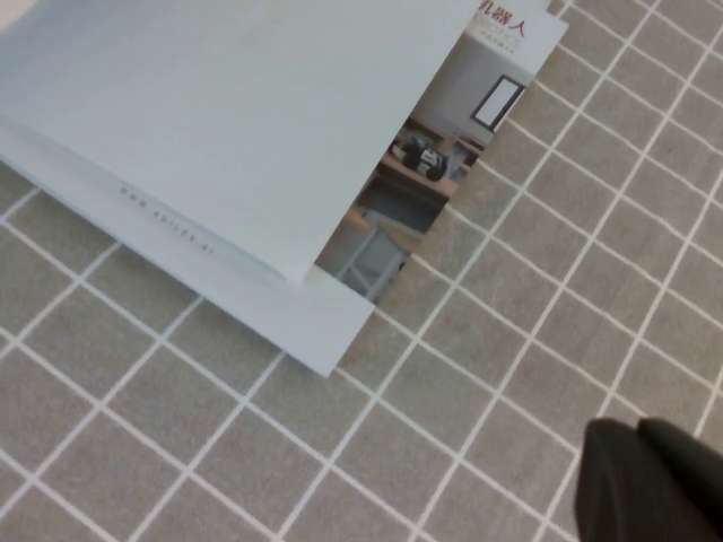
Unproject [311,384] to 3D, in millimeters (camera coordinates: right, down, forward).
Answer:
(-23, 47, 330)

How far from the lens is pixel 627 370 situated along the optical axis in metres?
0.370

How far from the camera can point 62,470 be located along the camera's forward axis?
0.963 feet

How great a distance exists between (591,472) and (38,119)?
320 millimetres

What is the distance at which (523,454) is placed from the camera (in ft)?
1.111

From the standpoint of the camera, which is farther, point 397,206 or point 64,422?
point 397,206

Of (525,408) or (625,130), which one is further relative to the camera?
(625,130)

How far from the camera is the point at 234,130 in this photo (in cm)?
35.6

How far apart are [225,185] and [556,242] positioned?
18.9cm

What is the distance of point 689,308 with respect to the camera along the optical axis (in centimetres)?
39.5

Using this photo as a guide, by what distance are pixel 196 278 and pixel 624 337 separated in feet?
0.757

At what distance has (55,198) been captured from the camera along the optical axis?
332mm

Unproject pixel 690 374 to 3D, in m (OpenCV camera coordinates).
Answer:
(0.181, 0.048, 0.377)

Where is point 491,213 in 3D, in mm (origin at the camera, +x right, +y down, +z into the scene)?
(76, -41, 393)

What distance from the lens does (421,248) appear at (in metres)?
0.375

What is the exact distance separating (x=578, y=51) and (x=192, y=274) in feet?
0.989

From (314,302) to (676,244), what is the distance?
22.6 centimetres

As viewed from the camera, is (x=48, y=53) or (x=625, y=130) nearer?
(x=48, y=53)

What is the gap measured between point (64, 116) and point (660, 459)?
1.068 feet

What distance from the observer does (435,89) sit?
405 mm

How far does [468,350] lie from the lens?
0.355 metres
